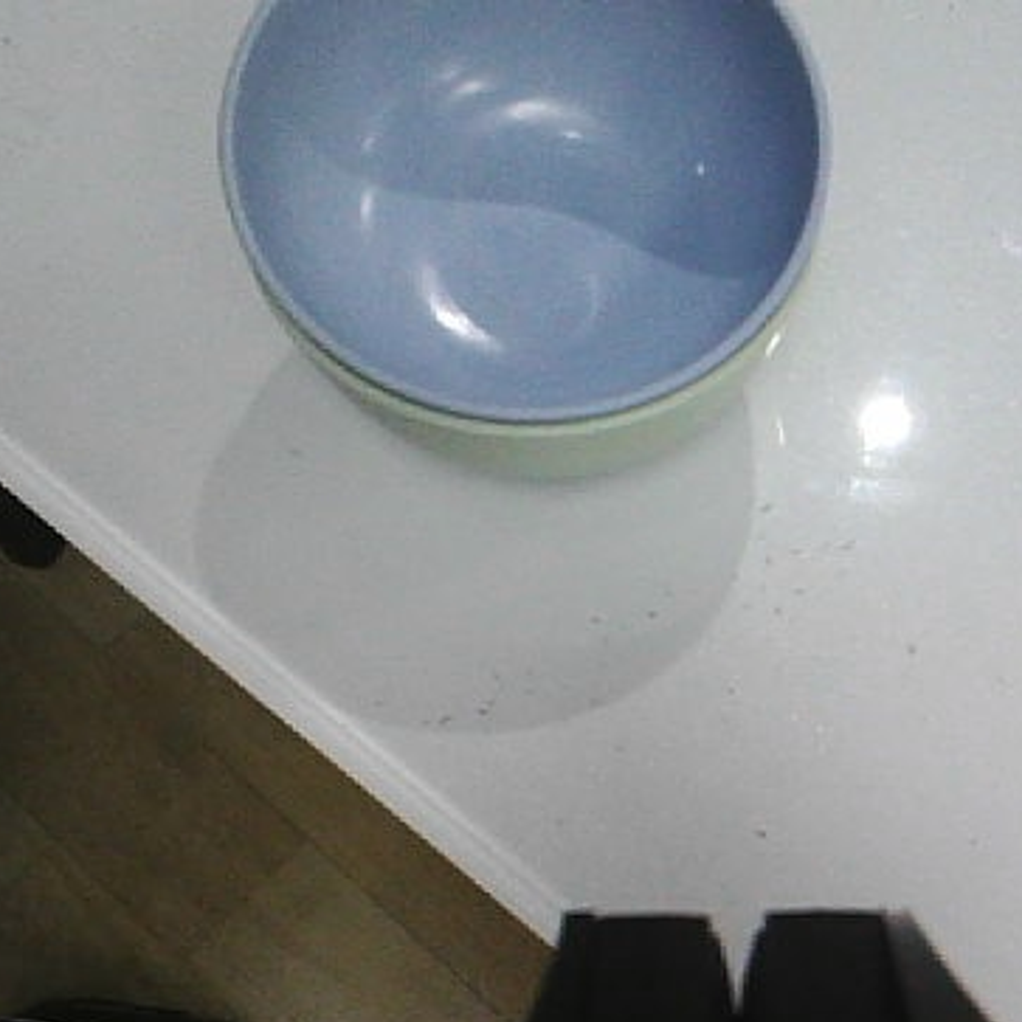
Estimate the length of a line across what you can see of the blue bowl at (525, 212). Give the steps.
True size ~ 12.8 cm
Opposite edges: (232, 212), (817, 212)
Apparent size = 817 - 232 = 585 px
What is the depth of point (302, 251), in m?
0.326
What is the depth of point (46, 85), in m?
0.403
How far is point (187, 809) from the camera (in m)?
1.207
